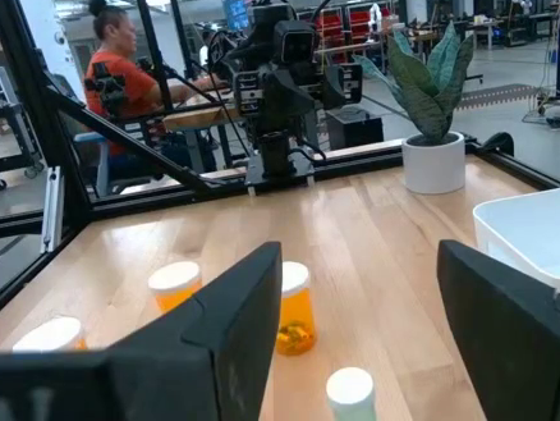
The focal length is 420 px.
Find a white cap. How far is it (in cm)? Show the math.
Position in the image: (58, 335)
Edges: (23, 337), (82, 331)
Size in the image = √((82 - 23)² + (337 - 331)²) = 59 px
True size ≈ 4.8 cm
Distance from the camera = focal length × true size / size in the image = 420 × 4.8 / 59 = 34.2 cm
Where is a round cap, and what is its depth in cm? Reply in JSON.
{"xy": [294, 269], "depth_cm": 36.3}
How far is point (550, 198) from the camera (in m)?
0.40
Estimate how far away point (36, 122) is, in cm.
70.9
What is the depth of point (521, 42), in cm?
468.3
